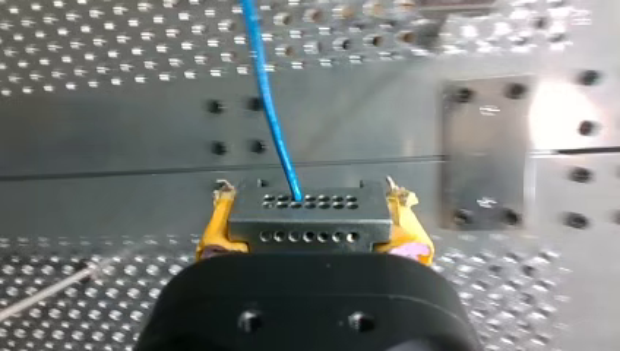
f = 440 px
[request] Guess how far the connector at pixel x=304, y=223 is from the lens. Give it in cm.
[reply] 11.4 cm.
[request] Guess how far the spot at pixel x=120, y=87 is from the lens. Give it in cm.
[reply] 33.3 cm.
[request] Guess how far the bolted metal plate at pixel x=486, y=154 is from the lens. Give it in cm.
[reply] 28.5 cm.
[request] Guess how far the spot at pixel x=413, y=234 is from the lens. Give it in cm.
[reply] 11.8 cm.
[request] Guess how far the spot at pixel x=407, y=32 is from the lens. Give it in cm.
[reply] 28.5 cm.
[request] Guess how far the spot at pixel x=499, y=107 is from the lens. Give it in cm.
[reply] 27.8 cm.
